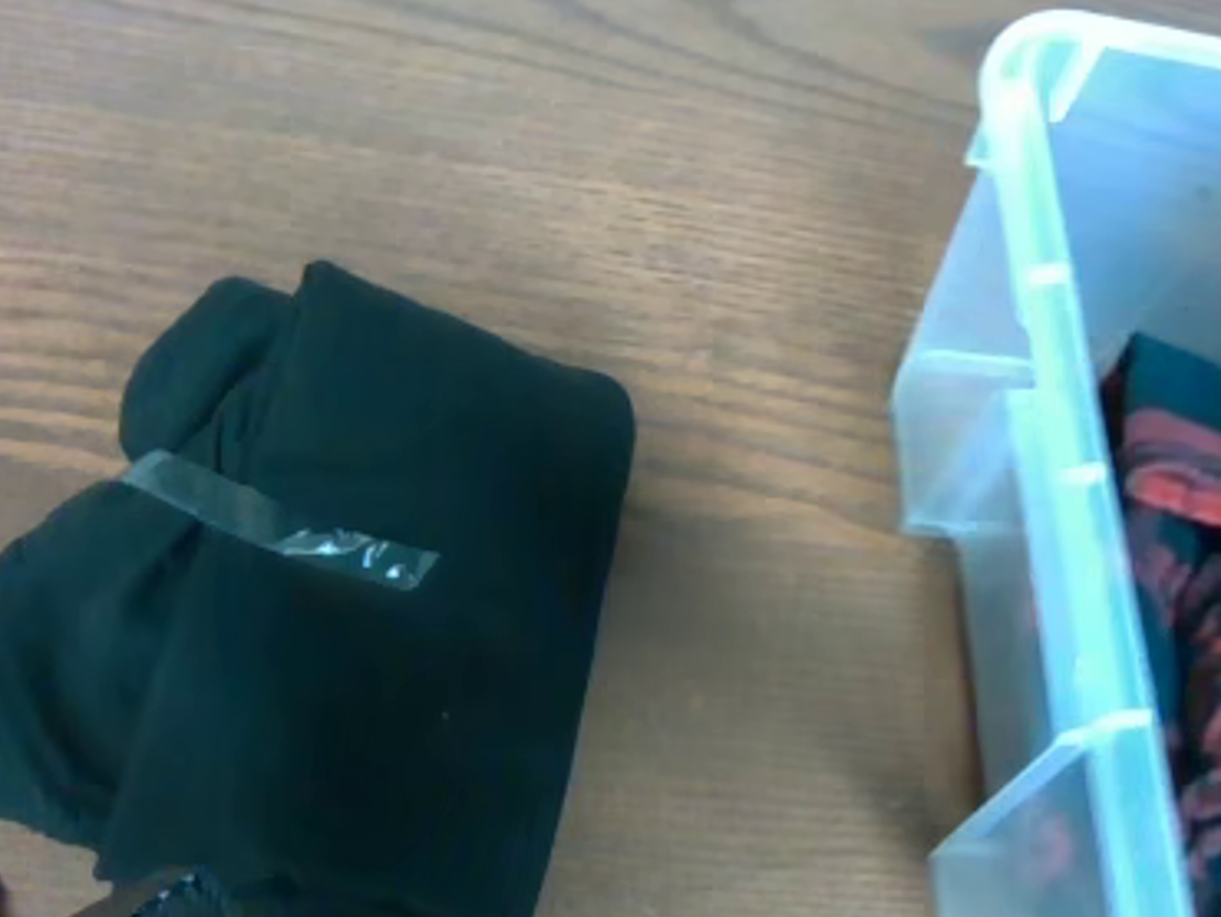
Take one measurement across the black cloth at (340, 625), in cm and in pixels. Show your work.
True size ≈ 13.6 cm
Opposite edges: (57, 511), (574, 719)
Apparent size = √((574 - 57)² + (719 - 511)²) = 557 px
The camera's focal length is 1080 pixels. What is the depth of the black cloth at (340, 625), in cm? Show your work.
Distance from the camera = focal length × true size / apparent size = 1080 × 13.6 / 557 = 26.4 cm
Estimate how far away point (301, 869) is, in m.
0.232
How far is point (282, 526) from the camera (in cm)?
26.6
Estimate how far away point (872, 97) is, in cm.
44.7
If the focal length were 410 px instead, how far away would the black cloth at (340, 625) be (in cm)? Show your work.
Distance from the camera = focal length × true size / apparent size = 410 × 13.6 / 557 = 10.0 cm
